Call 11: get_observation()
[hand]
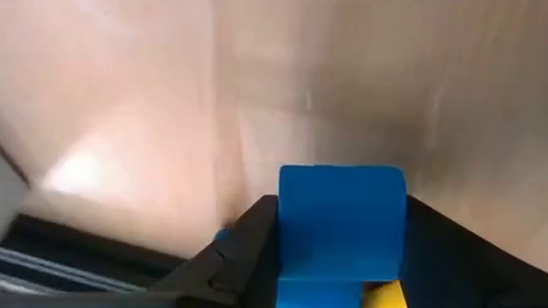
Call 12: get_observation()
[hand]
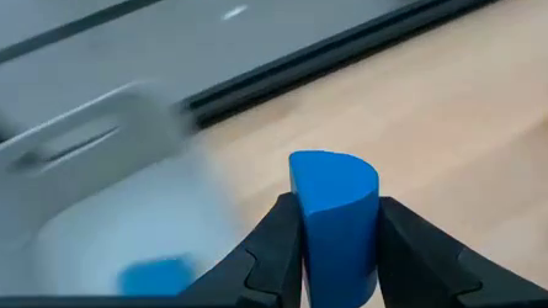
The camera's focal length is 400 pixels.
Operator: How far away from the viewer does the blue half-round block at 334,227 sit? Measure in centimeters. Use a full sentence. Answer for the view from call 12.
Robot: By my estimate, the blue half-round block at 334,227 is 9.0 centimeters from the camera.
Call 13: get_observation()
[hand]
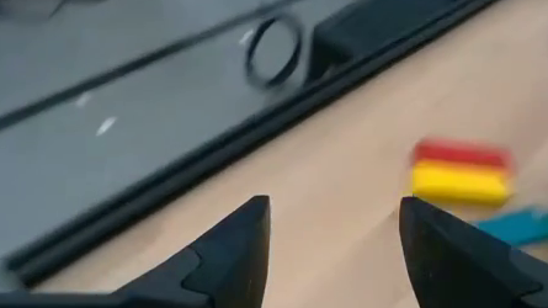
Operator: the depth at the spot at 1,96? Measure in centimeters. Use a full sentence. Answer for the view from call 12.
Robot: Seen from the camera, the spot at 1,96 lies at a depth of 144.7 centimeters.
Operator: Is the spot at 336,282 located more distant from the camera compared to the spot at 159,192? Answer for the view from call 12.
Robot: No.
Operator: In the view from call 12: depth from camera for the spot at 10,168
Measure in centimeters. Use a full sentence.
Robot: The camera sees the spot at 10,168 at a depth of 24.1 centimeters.
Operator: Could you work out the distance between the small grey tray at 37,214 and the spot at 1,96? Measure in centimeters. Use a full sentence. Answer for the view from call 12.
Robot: The spot at 1,96 lies at a distance from the small grey tray at 37,214 of about 143.4 centimeters.
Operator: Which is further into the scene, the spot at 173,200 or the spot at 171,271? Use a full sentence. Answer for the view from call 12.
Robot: Comparing the spot at 171,271 and the spot at 173,200, the more distant object is the spot at 173,200.
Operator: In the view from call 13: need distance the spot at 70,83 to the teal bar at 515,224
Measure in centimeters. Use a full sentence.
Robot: As the crow flies, the spot at 70,83 to the teal bar at 515,224 is 164.3 centimeters.
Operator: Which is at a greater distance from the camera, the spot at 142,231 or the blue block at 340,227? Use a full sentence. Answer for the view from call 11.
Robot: Of the spot at 142,231 and the blue block at 340,227, the one sitting further away is the spot at 142,231.
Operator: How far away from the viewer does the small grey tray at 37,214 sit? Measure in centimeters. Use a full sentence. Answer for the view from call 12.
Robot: The small grey tray at 37,214 lies at roughly 27.8 centimeters from the camera.
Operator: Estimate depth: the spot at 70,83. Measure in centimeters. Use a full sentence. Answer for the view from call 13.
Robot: The z-distance from the camera to the spot at 70,83 is 157.8 centimeters.
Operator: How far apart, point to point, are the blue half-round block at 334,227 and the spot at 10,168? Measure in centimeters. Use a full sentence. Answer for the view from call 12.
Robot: The spot at 10,168 lies at a distance from the blue half-round block at 334,227 of about 22.5 centimeters.
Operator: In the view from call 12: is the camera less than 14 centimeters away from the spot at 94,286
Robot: No.
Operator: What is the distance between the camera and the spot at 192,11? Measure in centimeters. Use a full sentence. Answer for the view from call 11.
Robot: Measured from the camera, the spot at 192,11 is 9.8 centimeters away.
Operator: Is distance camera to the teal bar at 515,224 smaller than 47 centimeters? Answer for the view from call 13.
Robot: Yes.
